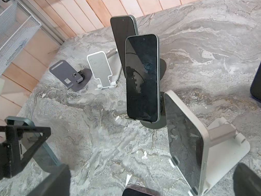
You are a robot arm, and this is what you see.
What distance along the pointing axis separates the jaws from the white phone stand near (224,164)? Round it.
around 11 cm
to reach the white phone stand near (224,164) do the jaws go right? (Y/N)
Y
